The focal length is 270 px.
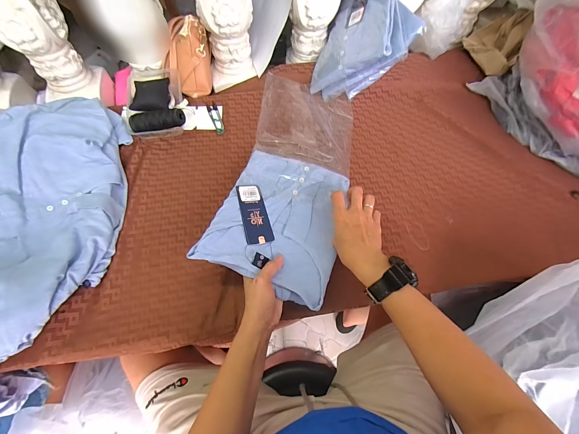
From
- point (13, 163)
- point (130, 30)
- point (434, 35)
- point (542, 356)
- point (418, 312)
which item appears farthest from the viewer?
point (434, 35)

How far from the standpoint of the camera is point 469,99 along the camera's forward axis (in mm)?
657

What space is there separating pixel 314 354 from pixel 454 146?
0.819m

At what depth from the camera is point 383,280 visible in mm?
361

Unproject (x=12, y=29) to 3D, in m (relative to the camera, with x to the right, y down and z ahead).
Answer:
(-0.548, -0.372, 0.541)

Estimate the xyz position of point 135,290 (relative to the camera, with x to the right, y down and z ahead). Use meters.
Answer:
(-0.265, 0.127, 0.469)

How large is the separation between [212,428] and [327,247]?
0.286m

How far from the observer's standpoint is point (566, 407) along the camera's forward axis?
325 millimetres

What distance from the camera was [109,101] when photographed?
0.752 m

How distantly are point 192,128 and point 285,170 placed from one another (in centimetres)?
26.4

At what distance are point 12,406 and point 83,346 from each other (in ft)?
0.628

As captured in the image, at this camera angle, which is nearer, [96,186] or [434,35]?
[96,186]

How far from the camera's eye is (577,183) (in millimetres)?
565

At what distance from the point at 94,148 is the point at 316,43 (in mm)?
566

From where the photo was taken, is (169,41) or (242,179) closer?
(242,179)

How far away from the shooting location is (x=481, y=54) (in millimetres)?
675

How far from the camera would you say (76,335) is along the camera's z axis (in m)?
0.434

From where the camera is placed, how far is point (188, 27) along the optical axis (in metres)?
0.599

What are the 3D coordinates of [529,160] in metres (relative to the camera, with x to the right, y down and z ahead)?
(0.524, -0.124, 0.596)

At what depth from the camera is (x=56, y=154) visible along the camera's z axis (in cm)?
52.5

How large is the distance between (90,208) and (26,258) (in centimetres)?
12.5

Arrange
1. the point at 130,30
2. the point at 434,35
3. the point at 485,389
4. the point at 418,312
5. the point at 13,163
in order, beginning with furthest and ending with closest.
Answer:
the point at 434,35
the point at 130,30
the point at 13,163
the point at 418,312
the point at 485,389

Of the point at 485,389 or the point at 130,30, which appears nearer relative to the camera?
the point at 485,389
